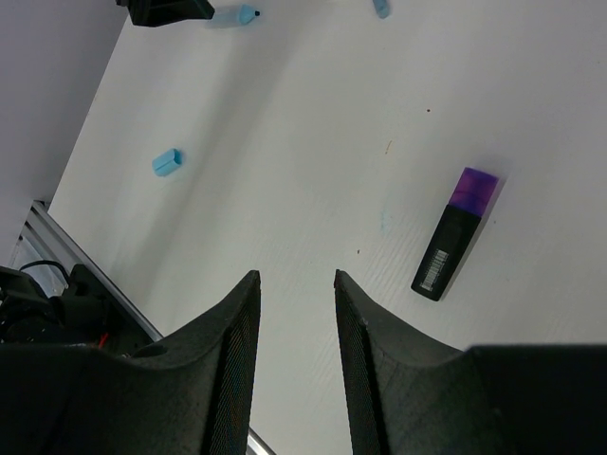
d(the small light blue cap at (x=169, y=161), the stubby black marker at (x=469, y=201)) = 13.8 in
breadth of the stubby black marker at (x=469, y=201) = 1.0 in
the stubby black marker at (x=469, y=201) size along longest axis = 4.1 in
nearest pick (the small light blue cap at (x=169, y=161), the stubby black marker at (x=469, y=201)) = the stubby black marker
